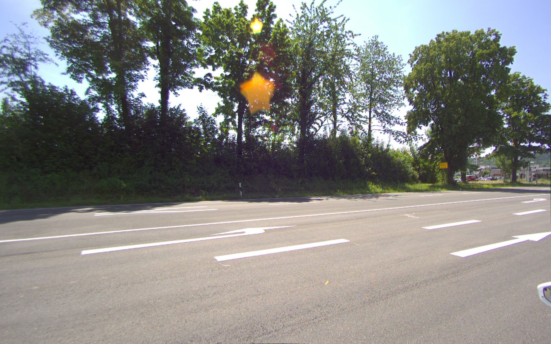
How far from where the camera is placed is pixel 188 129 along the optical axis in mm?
20264

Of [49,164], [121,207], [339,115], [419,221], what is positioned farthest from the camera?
[339,115]

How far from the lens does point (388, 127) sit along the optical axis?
109 ft

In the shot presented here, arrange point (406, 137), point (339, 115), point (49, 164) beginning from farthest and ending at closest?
point (406, 137), point (339, 115), point (49, 164)

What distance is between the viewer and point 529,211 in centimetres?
1100

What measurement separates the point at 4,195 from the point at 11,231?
9640 mm

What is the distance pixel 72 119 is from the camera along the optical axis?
16481mm

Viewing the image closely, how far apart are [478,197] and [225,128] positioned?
59.5ft

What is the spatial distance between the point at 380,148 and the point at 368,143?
9.12 ft

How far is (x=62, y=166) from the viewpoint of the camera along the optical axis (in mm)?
15459

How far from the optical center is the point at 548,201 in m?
14.8

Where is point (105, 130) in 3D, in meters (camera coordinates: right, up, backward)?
(-10.97, 2.70, -17.97)

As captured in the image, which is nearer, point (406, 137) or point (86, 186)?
point (86, 186)

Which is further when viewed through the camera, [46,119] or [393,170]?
[393,170]

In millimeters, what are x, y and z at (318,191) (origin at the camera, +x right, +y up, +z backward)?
(2976, -1236, -20305)

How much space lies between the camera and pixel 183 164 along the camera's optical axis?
62.7ft

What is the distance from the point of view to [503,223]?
853cm

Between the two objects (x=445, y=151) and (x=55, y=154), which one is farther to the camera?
(x=445, y=151)

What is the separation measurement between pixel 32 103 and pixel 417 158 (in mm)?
42020

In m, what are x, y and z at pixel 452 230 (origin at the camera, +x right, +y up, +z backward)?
(4.49, -1.41, -7.28)

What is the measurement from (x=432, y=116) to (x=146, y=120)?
111 feet

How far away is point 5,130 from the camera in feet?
48.8

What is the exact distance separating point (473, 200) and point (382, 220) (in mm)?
9217
